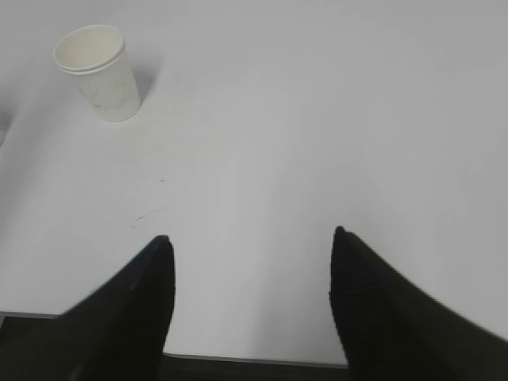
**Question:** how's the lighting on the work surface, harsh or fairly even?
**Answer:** The lighting is fairly even and soft, with only faint shadows.

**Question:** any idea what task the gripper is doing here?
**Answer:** It isn't clear, but the open gripper may be about to reach for the cup on the table.

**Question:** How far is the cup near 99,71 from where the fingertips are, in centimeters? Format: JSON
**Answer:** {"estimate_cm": 34.3}

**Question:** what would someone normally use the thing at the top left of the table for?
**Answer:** It looks like a cup, which is normally used for holding drinks.

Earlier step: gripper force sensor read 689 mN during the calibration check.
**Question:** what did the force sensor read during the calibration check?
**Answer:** It read 689 mN.

